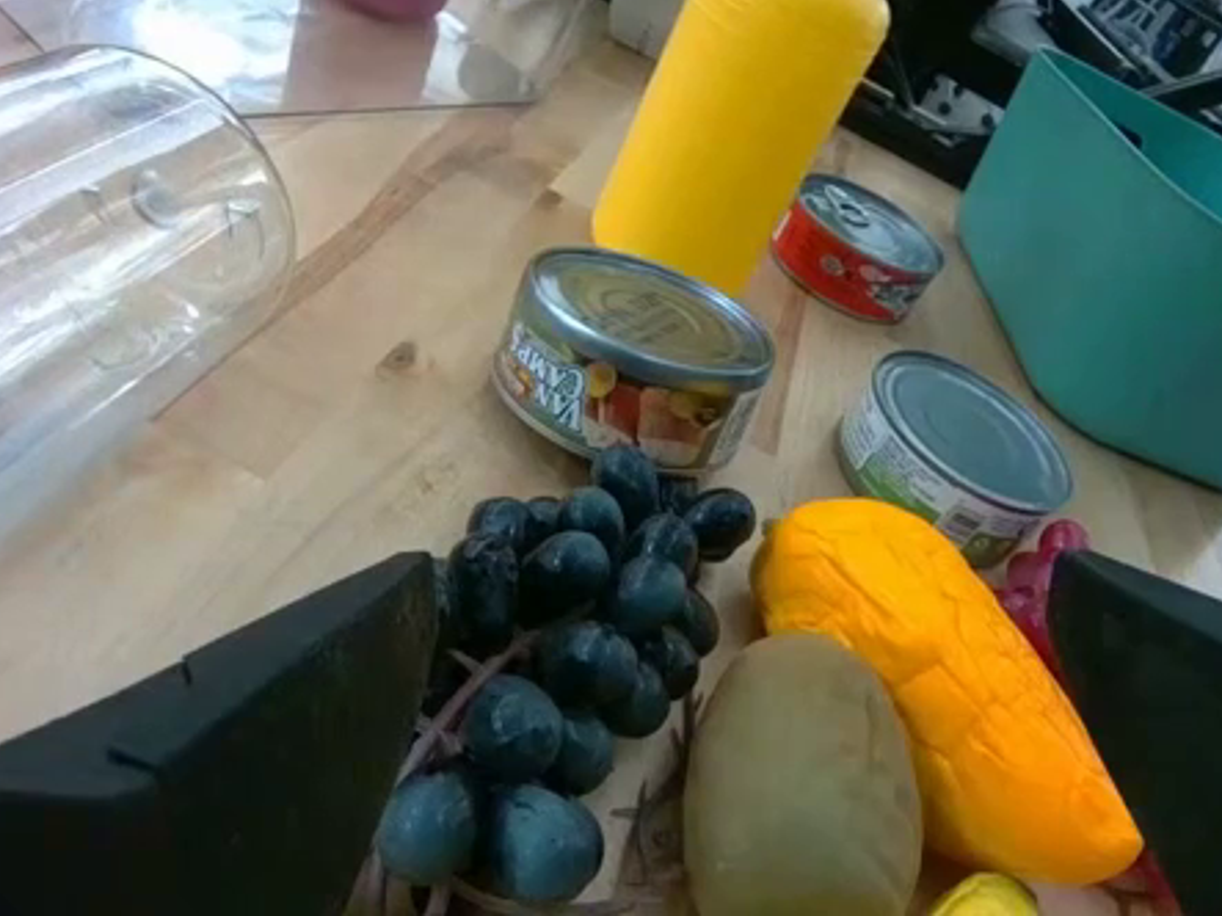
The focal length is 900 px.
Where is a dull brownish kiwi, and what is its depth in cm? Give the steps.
Location: (801, 779)
Endpoints: (688, 775), (914, 775)
Size in pixels = 914 − 688 = 226 px
True size ≈ 4.7 cm
Depth = focal length × true size ÷ size in pixels = 900 × 4.7 ÷ 226 = 18.7 cm
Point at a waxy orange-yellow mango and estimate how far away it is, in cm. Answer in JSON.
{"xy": [953, 671], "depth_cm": 21.0}
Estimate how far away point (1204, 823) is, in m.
0.08
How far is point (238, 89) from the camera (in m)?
0.35
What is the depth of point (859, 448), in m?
0.33
